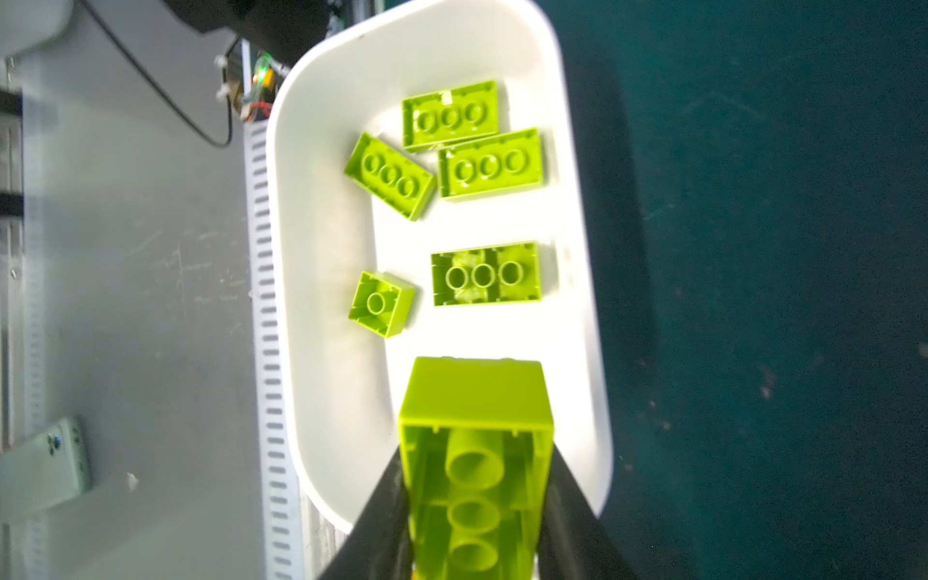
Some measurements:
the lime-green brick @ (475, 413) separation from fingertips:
3.1 cm.
